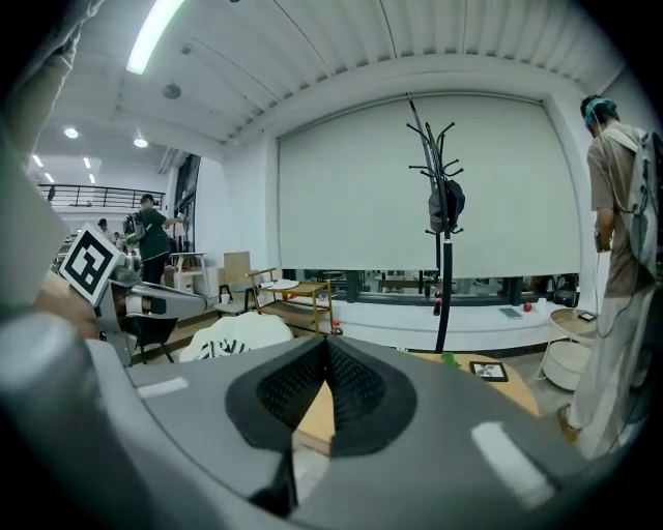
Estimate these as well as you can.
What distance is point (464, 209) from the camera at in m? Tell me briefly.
Roughly 1.019 m from the viewpoint.
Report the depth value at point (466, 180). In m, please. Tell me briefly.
0.981 m, roughly.
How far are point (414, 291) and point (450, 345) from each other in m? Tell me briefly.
Roughly 0.660 m.
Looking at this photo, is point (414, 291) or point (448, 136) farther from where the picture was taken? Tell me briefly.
Probably point (414, 291).
